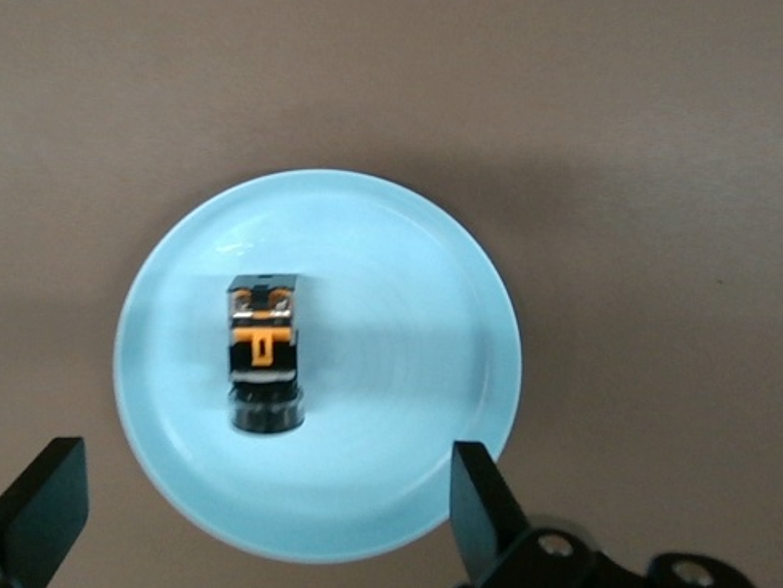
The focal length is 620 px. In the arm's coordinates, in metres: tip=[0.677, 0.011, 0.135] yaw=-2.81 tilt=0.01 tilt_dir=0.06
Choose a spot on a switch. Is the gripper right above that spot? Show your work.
Switch: pixel (266, 353)
Spot straight below the gripper: (284, 366)
Gap right in the image ≈ -0.008 m
Gap up in the image ≈ 0.006 m
Image right, in the arm's axes = (cos(yaw), sin(yaw)) = (cos(-2.81), sin(-2.81)) = (-0.946, -0.326)
Image up, in the arm's axes = (-sin(yaw), cos(yaw)) = (0.326, -0.946)
Move = gap right · image right + gap up · image up = -0.008 · (-0.946, -0.326) + 0.006 · (0.326, -0.946) = (0.010, -0.003) m
New position = tip + move = (0.677, 0.011) + (0.010, -0.003) = (0.687, 0.008) m
Length of the move = √(0.010² + (-0.003)²) = 0.010 m
Lined up (within 0.02 m)? 0.010 < 0.02, so yes
